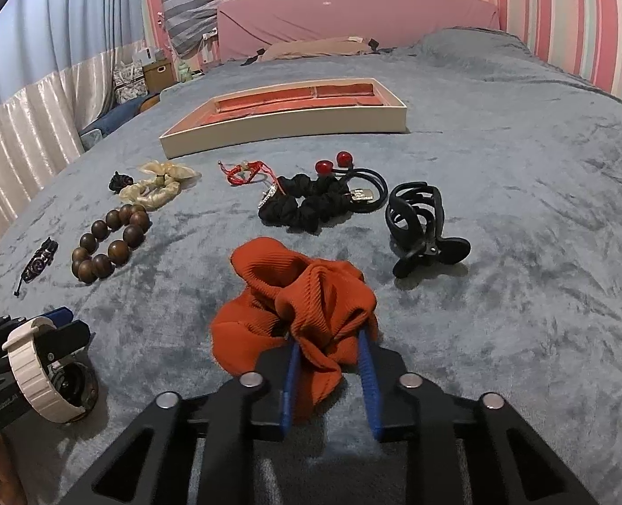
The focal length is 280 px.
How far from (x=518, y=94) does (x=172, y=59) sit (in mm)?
2413

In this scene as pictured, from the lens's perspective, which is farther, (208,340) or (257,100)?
(257,100)

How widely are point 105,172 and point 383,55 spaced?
1.43 m

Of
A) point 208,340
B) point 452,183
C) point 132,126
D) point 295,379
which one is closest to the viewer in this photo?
point 295,379

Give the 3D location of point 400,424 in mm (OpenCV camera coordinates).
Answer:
(23, 45, 59)

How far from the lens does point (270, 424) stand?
2.40 inches

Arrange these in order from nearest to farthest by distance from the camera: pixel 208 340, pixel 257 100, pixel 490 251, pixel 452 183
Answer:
pixel 208 340
pixel 490 251
pixel 452 183
pixel 257 100

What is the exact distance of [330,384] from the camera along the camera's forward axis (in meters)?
0.10

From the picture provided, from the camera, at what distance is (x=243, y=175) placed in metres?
0.26

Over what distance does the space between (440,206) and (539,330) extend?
97 mm

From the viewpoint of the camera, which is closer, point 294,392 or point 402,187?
point 294,392

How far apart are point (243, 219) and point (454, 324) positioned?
0.16 meters

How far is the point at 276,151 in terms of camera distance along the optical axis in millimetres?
293

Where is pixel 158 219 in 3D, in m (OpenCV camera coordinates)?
(-0.138, -0.030, 0.220)

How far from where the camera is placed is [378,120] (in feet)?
0.99

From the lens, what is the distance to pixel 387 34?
1329 mm

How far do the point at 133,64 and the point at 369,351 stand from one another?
2.40 metres

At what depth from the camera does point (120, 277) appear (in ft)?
0.58

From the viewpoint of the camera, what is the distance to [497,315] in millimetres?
128

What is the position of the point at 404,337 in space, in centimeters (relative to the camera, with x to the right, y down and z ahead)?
(4.7, 4.3, 12.9)

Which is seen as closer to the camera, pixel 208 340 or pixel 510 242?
pixel 208 340

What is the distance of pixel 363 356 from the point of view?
0.303 feet

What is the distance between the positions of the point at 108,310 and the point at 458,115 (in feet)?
1.70
